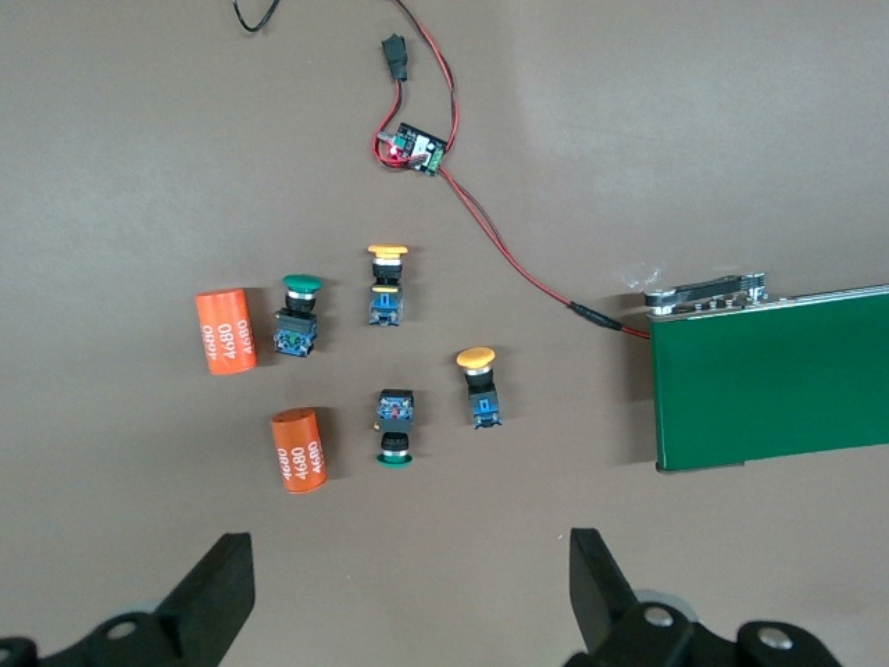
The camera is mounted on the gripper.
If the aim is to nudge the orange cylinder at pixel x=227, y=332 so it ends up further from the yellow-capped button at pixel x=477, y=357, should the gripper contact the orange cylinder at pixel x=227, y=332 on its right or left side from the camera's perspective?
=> right
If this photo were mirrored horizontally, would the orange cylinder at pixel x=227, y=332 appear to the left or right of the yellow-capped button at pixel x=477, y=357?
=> right
